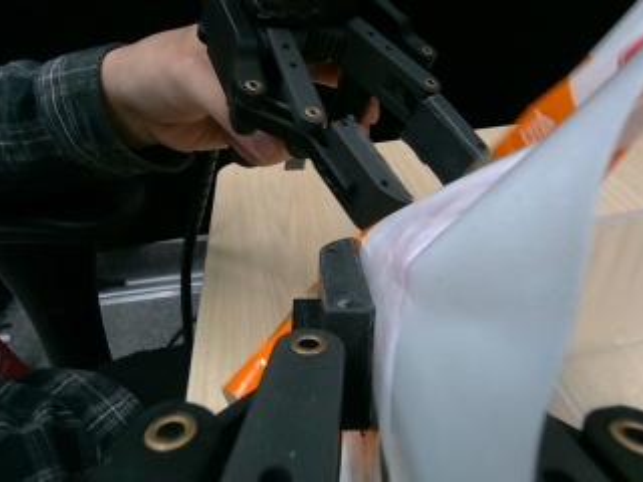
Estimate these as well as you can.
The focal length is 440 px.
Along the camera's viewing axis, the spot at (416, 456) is 7 centimetres out.
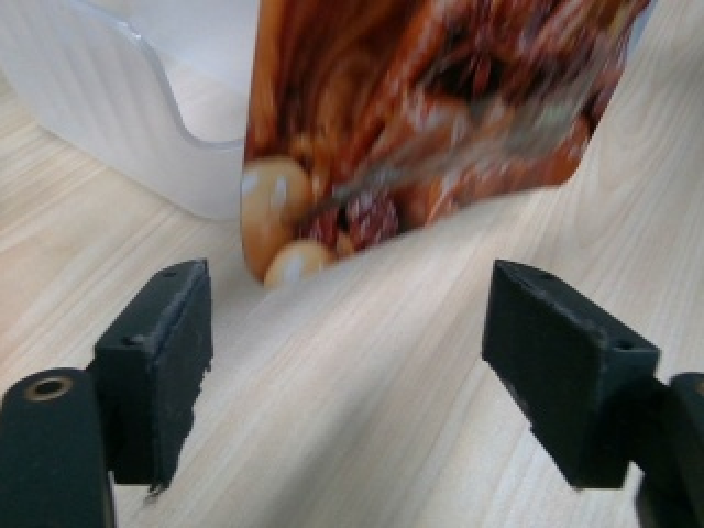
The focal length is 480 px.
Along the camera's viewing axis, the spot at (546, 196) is 24 centimetres out.
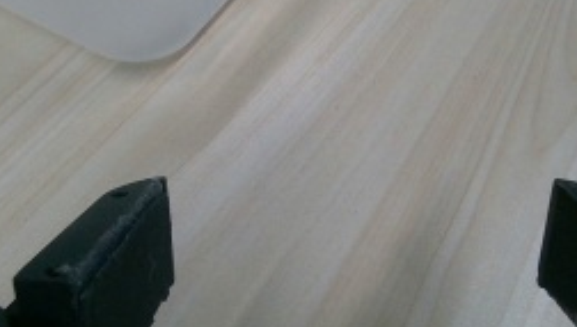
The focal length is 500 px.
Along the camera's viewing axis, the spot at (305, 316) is 13 centimetres out.
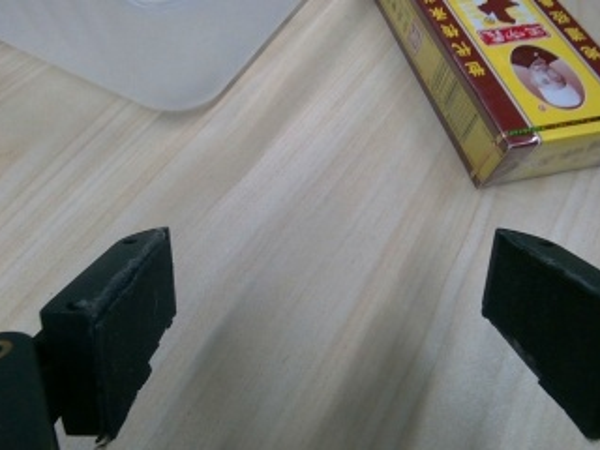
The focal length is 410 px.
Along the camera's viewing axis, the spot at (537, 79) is 14 centimetres out.
